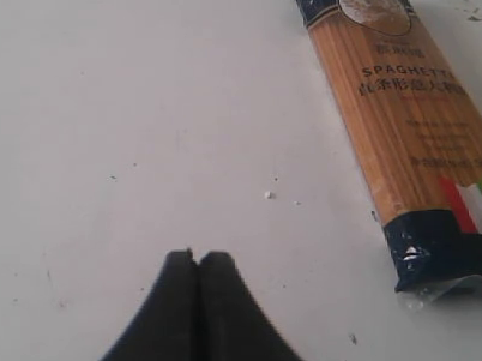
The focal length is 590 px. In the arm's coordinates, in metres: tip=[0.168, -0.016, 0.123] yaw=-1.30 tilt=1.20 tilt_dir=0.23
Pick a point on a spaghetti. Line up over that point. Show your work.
Spaghetti: at (421, 127)
Going straight down, the gripper lands: below the image
Offset right in the image ≈ 0.149 m
Offset up in the image ≈ 0.204 m
Image right, in the arm's axes = (cos(yaw), sin(yaw)) = (cos(-1.30), sin(-1.30)) = (0.267, -0.964)
Image up, in the arm's axes = (-sin(yaw), cos(yaw)) = (0.964, 0.267)
Move = offset right * image right + offset up * image up = 0.149 * (0.267, -0.964) + 0.204 * (0.964, 0.267) = (0.236, -0.089) m
Goal = tip + move = (0.168, -0.016) + (0.236, -0.089) = (0.404, -0.105) m
Length of the move = sqrt(0.236^2 + (-0.089)^2) = 0.252 m
Already lined up (within 0.02 m)? 0.252 >= 0.02, so no
